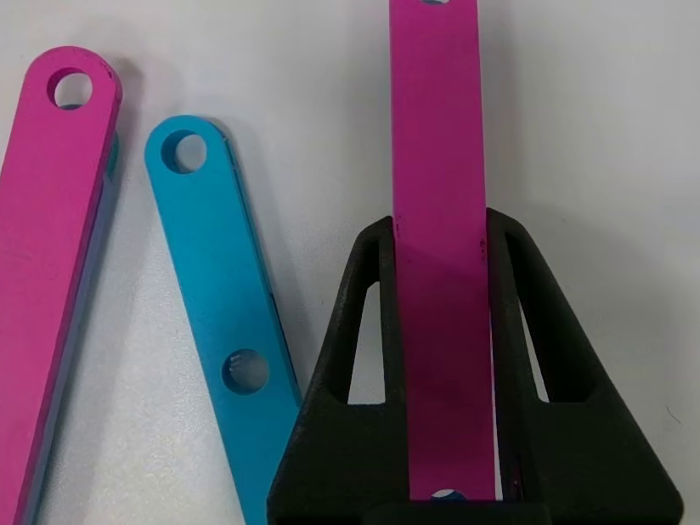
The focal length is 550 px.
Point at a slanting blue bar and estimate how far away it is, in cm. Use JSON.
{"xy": [222, 318], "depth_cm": 12.1}
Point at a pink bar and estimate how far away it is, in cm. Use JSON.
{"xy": [14, 309], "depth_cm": 11.4}
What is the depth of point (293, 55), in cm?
13.4
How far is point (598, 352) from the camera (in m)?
0.13
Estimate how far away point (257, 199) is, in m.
0.13
